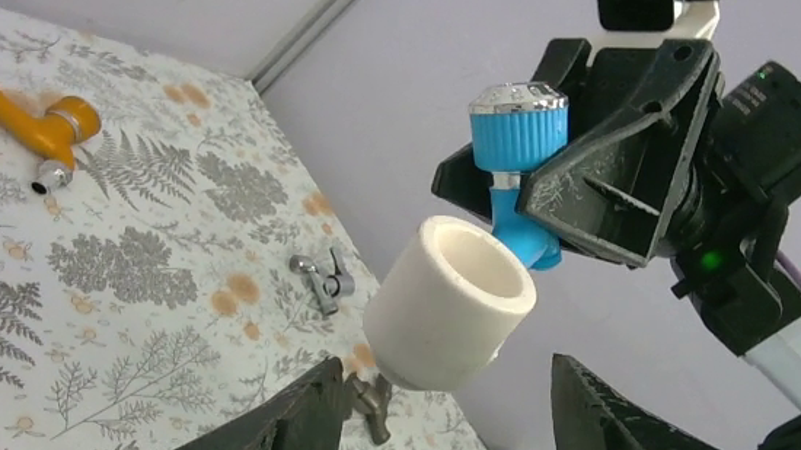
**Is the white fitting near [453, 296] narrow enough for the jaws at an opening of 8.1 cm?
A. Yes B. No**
A

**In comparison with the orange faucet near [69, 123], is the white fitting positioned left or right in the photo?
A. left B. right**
B

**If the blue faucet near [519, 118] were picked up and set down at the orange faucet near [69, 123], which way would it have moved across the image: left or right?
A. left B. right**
A

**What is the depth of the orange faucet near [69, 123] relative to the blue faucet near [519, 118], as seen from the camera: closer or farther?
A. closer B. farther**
B

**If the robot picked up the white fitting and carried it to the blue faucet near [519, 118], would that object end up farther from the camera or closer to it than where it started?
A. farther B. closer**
A

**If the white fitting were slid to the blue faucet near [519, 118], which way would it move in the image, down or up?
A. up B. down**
A

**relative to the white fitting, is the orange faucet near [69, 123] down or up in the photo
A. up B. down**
A

